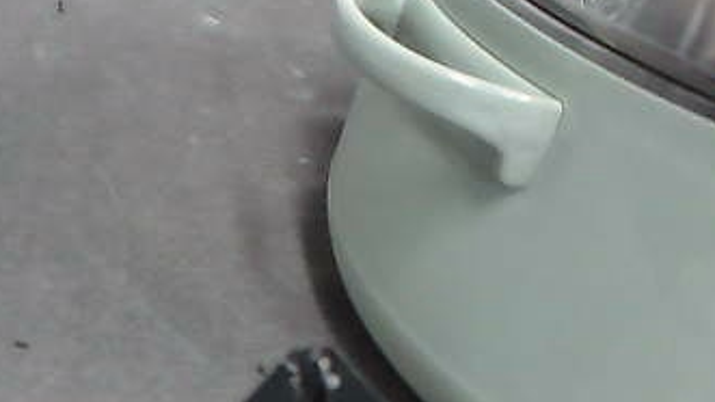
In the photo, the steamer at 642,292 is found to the right of the gripper.
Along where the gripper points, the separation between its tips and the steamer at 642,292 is 9.1cm.
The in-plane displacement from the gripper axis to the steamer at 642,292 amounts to 7.7cm right and 3.3cm down.
